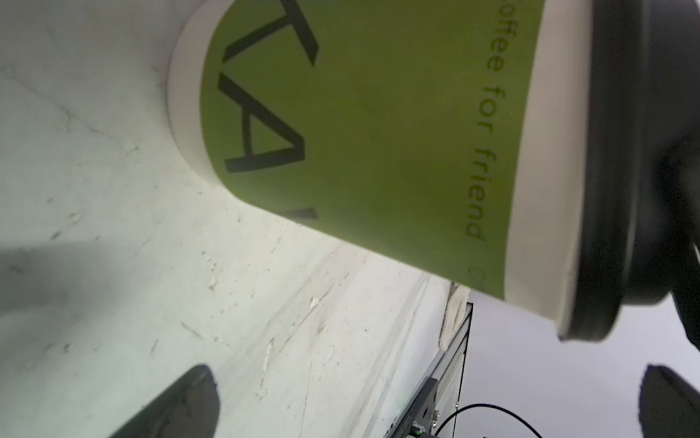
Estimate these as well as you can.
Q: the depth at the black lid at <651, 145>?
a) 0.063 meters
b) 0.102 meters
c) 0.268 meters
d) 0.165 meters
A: a
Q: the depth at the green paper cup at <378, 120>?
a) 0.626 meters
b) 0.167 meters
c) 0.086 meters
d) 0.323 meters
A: c
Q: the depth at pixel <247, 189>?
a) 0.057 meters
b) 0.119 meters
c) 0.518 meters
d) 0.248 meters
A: b
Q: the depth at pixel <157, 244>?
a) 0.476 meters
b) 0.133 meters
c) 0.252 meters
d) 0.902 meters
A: b
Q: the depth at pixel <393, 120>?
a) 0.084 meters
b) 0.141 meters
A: a
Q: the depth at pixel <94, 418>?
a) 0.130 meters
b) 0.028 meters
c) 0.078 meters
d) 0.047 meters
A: a
